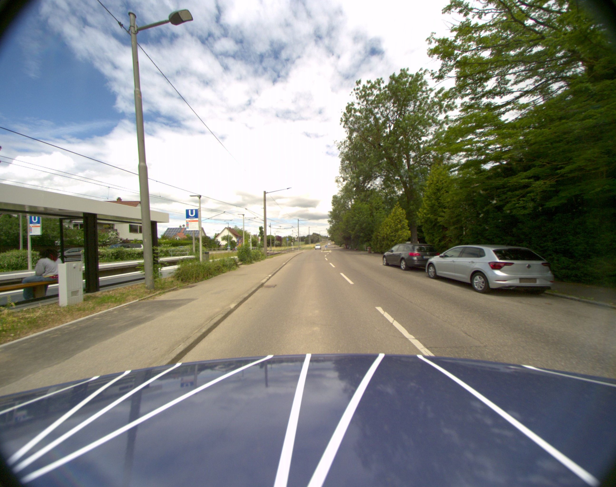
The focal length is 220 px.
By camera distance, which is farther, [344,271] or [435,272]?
[344,271]

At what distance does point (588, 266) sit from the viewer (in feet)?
22.4

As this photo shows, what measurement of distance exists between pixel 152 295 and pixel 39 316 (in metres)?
2.34

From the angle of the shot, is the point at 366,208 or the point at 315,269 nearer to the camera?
the point at 315,269

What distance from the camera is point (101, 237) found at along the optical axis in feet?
92.6

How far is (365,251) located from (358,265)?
21.4 metres

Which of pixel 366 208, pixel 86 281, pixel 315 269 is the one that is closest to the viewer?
pixel 86 281

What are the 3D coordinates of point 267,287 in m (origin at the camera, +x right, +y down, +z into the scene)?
(-1.67, 1.67, 8.75)

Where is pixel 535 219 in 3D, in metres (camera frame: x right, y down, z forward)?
(9.08, -1.06, 8.67)

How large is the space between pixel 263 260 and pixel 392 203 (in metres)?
18.5

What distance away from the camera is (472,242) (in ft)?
37.1

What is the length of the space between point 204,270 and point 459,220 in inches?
557

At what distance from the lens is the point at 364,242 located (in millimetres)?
40396

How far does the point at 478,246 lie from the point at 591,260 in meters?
4.30

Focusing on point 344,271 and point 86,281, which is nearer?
point 86,281

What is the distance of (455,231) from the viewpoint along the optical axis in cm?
1278

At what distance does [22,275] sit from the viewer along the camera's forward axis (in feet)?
38.6

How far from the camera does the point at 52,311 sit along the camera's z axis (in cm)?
524

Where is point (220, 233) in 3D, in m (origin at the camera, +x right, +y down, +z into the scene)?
(-32.13, -4.41, 77.97)

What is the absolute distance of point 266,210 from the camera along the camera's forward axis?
28991 mm

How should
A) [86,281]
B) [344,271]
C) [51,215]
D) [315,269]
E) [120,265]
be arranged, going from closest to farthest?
[51,215], [86,281], [344,271], [315,269], [120,265]

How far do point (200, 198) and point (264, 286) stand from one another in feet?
23.1

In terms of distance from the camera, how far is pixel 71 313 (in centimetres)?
516
